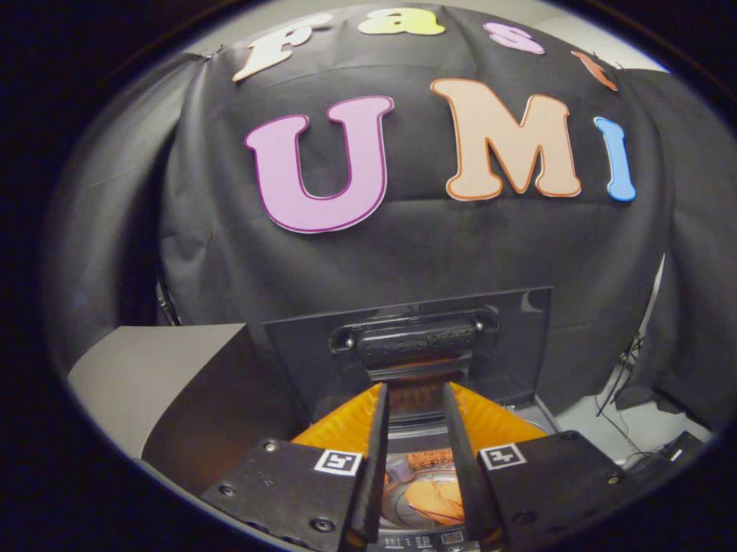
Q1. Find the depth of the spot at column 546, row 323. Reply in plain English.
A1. Looking through the camera, the spot at column 546, row 323 is about 27.2 centimetres away.

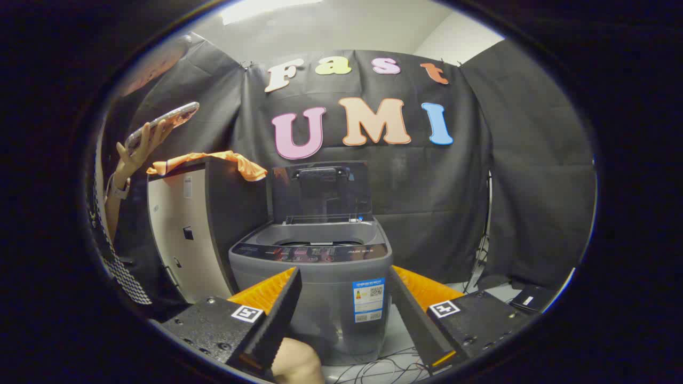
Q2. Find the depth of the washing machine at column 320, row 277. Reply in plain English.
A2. Looking through the camera, the washing machine at column 320, row 277 is about 31.4 centimetres away.

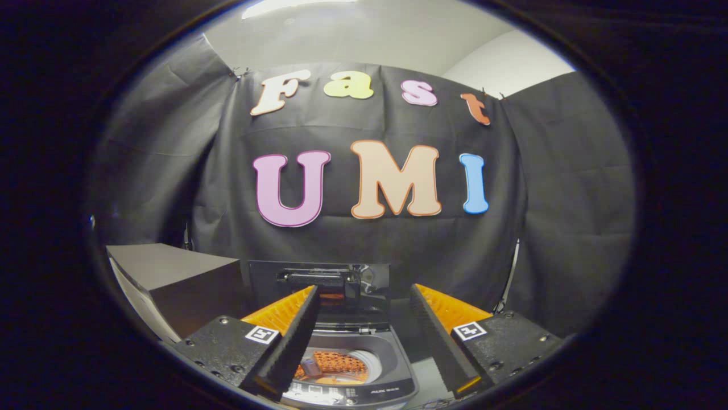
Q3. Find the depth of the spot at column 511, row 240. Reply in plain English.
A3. Looking through the camera, the spot at column 511, row 240 is about 76.1 centimetres away.

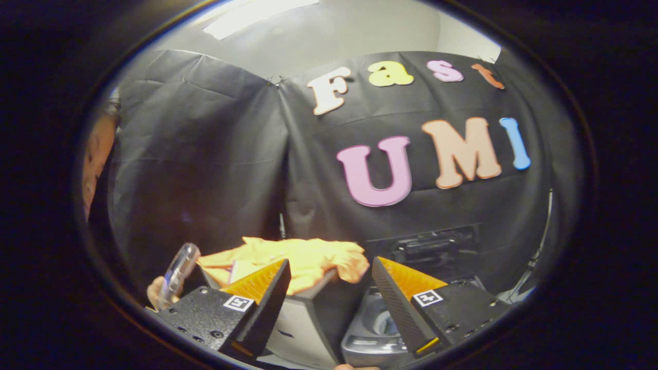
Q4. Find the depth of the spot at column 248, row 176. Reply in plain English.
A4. Looking through the camera, the spot at column 248, row 176 is about 62.1 centimetres away.

